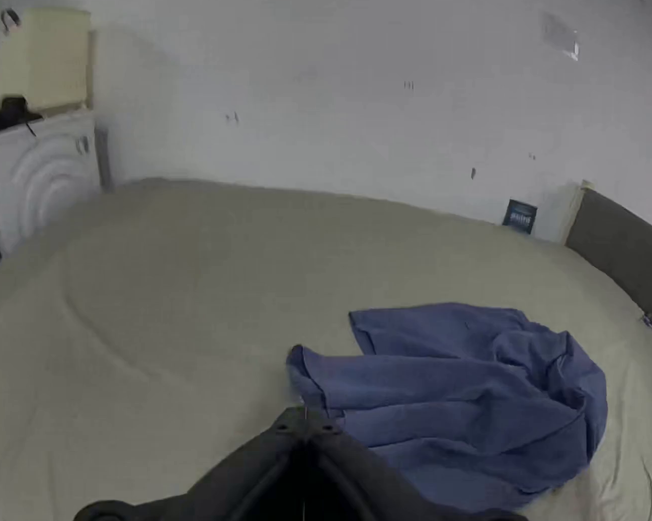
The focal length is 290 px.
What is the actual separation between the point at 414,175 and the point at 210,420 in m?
1.068

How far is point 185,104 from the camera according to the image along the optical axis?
3.069 feet

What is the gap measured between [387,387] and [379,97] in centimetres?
98.5

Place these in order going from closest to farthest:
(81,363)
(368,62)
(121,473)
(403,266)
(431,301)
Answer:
1. (121,473)
2. (81,363)
3. (431,301)
4. (403,266)
5. (368,62)

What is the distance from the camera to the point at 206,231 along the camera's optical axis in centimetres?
60.8

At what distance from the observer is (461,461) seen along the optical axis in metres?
0.221

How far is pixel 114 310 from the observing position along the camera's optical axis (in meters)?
0.344

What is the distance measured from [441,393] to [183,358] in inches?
12.15

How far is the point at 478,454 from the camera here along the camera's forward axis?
0.228 meters

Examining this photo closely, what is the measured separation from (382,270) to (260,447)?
49.1 centimetres

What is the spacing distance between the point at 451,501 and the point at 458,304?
0.330 m

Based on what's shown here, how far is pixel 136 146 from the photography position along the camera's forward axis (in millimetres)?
1004

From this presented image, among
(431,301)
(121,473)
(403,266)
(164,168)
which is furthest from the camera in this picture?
(164,168)

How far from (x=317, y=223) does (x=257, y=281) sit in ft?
1.008

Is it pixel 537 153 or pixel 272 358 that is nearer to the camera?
pixel 272 358

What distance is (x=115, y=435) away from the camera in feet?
0.643

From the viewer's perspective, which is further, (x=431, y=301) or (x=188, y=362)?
(x=431, y=301)

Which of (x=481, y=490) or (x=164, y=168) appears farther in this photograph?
(x=164, y=168)

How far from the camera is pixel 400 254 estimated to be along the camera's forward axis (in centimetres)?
62.2

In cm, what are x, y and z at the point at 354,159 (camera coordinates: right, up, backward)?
(11.0, 38.7, -104.6)

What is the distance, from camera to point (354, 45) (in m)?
0.837

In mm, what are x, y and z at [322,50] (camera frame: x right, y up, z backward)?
(0, 755, -852)

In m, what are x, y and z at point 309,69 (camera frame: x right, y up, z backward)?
(-0.050, 0.692, -0.888)
